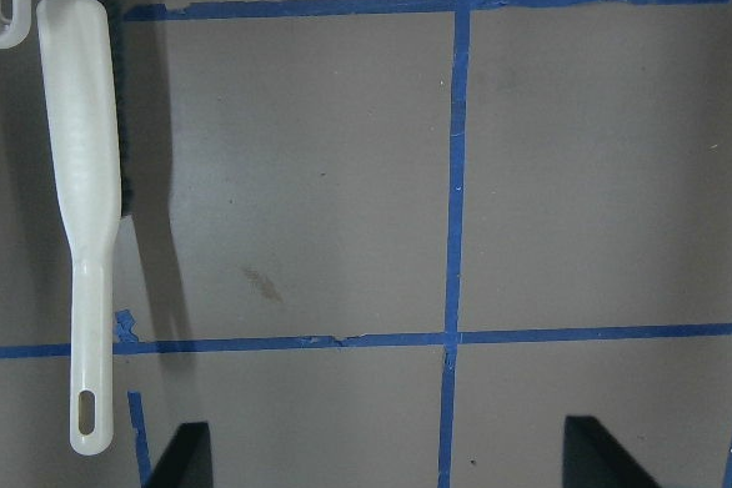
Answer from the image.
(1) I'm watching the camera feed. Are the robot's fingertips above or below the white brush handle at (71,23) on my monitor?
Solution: below
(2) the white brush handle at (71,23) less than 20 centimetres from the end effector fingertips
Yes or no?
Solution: no
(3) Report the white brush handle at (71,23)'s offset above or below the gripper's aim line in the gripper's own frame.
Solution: up 15.0 centimetres
